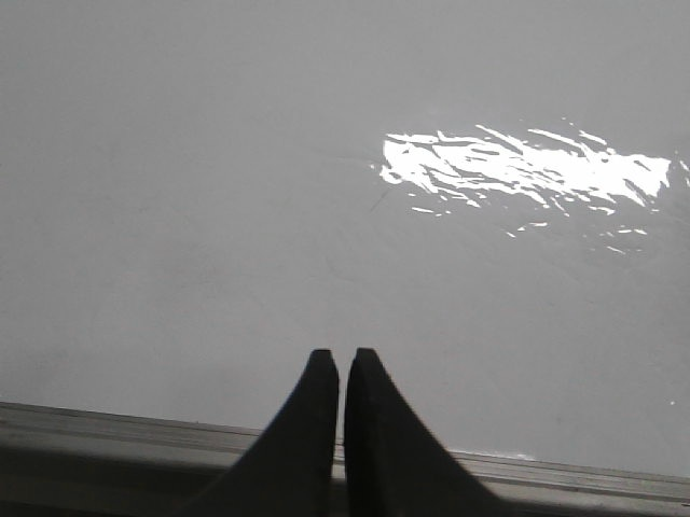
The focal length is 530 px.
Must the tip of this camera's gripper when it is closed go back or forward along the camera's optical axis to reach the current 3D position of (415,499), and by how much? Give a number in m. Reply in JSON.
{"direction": "back", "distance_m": 0.052}

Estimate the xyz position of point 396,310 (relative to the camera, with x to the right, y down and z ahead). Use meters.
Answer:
(0.025, 0.037, 0.263)

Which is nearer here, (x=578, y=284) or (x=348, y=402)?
(x=348, y=402)

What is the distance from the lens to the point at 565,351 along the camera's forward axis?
0.258 m

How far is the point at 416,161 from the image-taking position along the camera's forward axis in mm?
294

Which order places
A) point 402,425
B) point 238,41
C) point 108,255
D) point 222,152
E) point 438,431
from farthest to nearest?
1. point 238,41
2. point 222,152
3. point 108,255
4. point 438,431
5. point 402,425

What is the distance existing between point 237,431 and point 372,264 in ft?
0.332

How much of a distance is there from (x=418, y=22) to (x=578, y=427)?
24.1cm

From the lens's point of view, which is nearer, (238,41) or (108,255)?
(108,255)

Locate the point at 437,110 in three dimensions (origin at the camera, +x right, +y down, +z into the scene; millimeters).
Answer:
(52, -73, 305)

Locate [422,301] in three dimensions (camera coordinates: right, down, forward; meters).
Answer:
(0.038, 0.032, 0.265)

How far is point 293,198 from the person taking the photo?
283 millimetres

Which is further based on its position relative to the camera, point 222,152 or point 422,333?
point 222,152

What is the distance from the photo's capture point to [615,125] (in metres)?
0.305

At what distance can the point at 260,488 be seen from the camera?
6.5cm

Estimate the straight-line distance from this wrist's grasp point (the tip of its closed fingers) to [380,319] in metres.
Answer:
0.146

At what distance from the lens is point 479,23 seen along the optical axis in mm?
327

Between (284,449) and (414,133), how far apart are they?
0.808 ft

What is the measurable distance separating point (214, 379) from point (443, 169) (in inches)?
6.34

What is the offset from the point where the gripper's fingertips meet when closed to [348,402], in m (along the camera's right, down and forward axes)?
(0.001, -0.001, -0.013)

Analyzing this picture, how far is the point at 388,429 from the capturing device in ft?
0.267

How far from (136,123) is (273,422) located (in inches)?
10.01

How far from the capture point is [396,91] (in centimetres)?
30.9

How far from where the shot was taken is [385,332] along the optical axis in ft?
0.850

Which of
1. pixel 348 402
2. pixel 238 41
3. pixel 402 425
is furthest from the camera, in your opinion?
pixel 238 41

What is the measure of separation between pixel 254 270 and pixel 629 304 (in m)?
0.188

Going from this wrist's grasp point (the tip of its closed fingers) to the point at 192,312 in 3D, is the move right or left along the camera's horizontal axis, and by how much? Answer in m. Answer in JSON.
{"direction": "left", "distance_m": 0.074}
